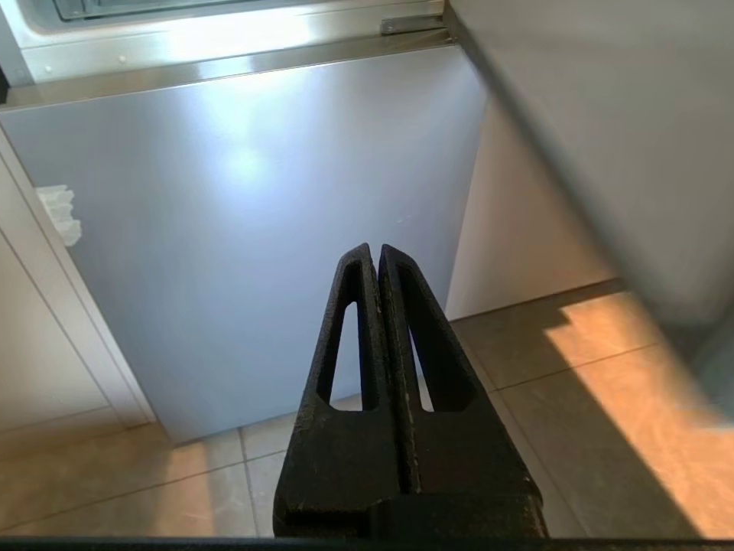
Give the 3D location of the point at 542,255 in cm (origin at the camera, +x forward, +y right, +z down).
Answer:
(114.8, 39.2, -4.5)

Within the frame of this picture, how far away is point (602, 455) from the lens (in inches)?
43.82

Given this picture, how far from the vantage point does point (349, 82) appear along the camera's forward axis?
63.3 centimetres

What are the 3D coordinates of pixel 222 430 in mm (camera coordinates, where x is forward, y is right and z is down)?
(1093, -326, 347)

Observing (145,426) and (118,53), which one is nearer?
(118,53)

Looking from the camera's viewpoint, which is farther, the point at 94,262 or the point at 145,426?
the point at 145,426

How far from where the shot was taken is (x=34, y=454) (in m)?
1.04

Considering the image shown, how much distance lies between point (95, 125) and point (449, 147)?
486 millimetres

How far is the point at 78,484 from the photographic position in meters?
1.01

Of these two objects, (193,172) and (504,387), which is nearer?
(193,172)

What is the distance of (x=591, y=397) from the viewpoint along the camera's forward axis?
1208 mm

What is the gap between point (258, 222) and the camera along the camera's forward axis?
2.396 ft

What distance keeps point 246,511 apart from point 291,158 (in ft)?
2.39

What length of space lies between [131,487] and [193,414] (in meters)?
0.21

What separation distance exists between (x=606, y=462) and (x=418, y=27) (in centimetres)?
96.3

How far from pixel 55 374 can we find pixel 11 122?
22.50 inches

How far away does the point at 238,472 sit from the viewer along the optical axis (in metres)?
1.05

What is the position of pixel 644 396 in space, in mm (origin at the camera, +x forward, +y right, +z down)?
(1220, 657, 288)

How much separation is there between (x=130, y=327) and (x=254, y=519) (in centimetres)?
47.7

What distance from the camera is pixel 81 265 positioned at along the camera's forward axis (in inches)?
26.67

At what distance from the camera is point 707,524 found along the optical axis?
1.02 meters
